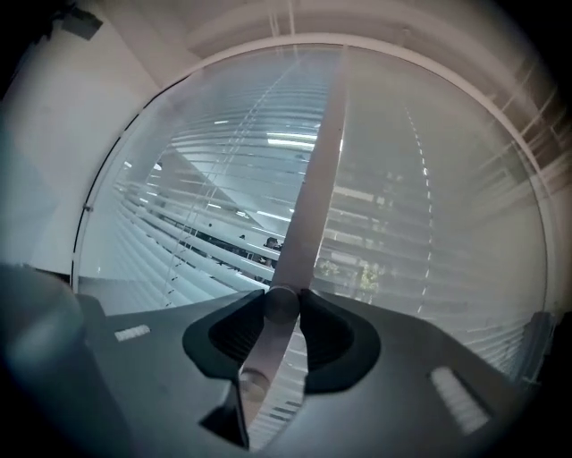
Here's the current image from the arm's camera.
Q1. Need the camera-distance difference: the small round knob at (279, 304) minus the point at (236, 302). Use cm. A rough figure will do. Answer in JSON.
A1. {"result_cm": 2}

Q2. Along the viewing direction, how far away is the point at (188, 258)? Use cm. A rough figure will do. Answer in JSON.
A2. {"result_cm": 16}

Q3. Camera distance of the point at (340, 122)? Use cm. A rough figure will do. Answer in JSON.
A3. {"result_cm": 13}

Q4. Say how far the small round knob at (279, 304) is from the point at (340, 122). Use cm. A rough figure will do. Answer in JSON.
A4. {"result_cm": 20}

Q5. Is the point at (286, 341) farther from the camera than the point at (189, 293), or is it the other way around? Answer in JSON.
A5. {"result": "point at (189, 293)"}

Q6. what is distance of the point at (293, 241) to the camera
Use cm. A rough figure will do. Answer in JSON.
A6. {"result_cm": 11}

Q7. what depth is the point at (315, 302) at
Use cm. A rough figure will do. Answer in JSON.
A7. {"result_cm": 8}

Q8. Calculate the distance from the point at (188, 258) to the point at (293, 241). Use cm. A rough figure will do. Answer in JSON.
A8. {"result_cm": 15}

